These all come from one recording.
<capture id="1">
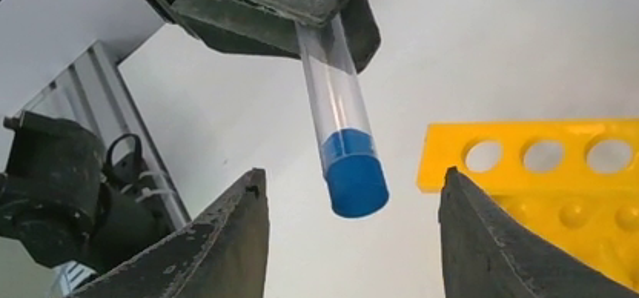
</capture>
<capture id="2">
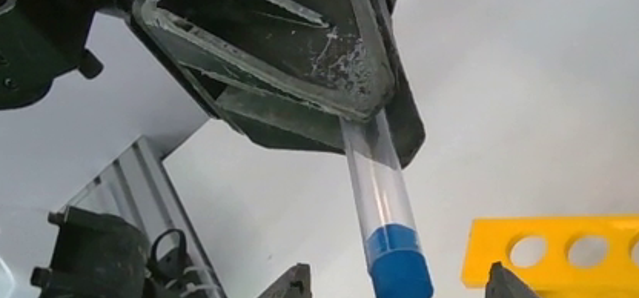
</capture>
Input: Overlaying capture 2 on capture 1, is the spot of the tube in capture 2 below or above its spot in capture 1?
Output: Below.
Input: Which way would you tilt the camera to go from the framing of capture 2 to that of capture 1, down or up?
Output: Down.
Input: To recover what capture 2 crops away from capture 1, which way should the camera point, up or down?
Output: Down.
